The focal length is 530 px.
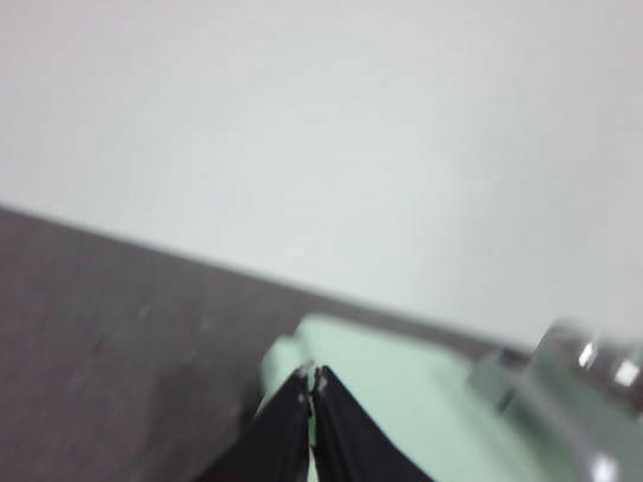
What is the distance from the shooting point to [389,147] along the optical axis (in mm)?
747

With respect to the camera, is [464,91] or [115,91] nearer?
[115,91]

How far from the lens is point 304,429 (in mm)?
100

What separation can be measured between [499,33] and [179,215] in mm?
491

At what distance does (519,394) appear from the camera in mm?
365

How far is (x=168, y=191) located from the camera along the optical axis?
27.52 inches

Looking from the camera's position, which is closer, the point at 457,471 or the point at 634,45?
the point at 457,471

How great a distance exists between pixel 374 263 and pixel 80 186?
0.41 meters

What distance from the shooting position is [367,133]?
0.73 metres

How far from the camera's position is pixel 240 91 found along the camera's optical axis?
26.87 inches

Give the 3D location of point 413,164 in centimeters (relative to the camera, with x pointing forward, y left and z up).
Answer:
(76.2, -13.0, 10.8)

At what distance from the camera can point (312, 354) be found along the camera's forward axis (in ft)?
1.25

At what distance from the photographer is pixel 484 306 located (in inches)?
33.87

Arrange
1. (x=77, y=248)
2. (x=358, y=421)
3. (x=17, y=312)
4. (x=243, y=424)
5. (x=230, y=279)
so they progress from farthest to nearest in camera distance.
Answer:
(x=230, y=279)
(x=77, y=248)
(x=17, y=312)
(x=243, y=424)
(x=358, y=421)

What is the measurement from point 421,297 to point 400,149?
0.23m

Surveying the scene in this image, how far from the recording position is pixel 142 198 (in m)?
0.69

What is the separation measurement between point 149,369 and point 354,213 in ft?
1.32

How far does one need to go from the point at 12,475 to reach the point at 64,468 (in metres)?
0.03

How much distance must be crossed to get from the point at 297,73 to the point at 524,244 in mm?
435

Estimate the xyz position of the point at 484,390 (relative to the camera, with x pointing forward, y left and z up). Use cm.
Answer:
(39.9, -12.1, -11.2)

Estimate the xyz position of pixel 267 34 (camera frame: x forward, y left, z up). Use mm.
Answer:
(671, 67, 255)

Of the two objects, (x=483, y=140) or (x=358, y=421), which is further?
(x=483, y=140)

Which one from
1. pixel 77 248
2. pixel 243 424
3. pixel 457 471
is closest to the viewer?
pixel 457 471
